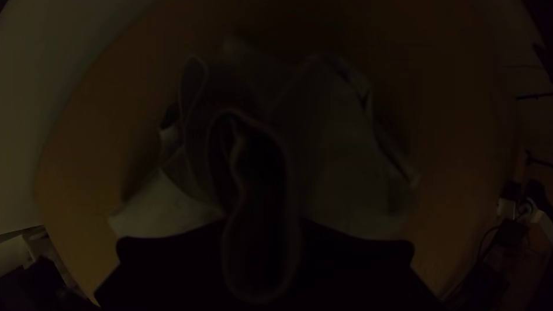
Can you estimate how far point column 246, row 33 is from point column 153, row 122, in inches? Approximately 5.9 inches.
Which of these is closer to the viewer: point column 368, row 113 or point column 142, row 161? That would be point column 368, row 113.
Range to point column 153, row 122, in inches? I'd estimate 8.0 inches.
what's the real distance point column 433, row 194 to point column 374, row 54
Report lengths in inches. Just about 7.9 inches.
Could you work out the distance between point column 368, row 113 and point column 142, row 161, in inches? 9.8 inches or so.
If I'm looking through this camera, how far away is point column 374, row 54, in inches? 8.0 inches or so.
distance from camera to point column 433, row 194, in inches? That's 8.4 inches.
